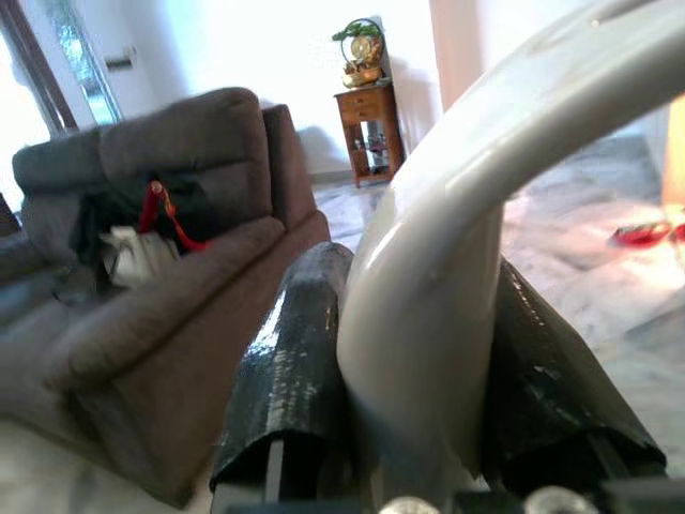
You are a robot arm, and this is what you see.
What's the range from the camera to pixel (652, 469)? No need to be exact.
6 cm
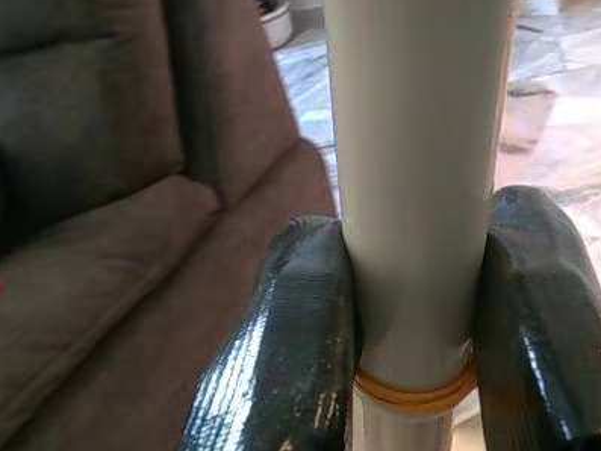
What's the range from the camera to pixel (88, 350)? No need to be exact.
61 cm
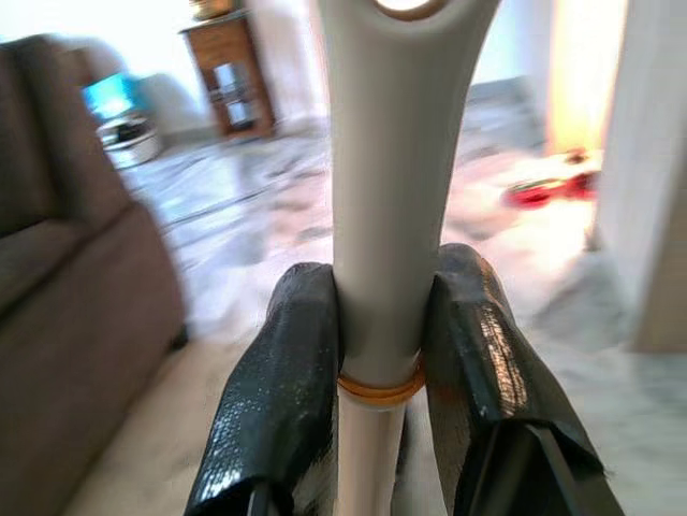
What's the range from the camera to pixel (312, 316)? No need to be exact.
7 cm
